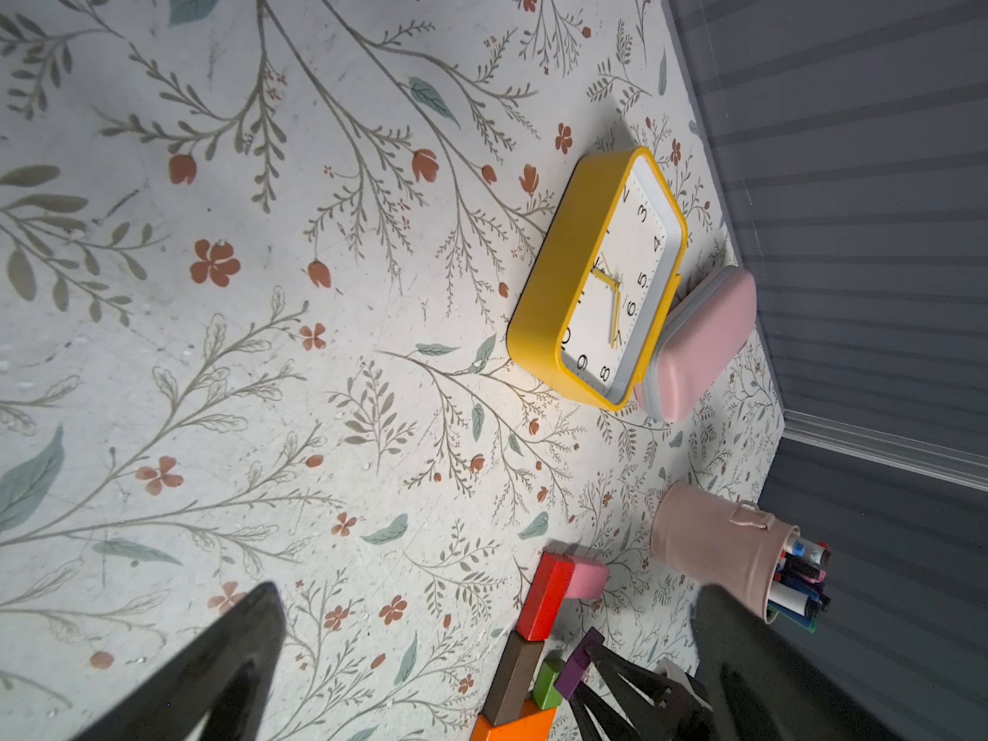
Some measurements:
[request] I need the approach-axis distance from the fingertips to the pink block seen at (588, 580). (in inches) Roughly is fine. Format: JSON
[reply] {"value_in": 7}
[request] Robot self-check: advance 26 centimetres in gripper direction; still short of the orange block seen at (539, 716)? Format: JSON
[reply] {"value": false}
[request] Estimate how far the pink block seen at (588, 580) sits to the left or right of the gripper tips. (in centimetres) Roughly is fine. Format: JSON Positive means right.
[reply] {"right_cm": 8}
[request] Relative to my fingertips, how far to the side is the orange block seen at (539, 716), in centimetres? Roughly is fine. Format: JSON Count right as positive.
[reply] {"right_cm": 4}
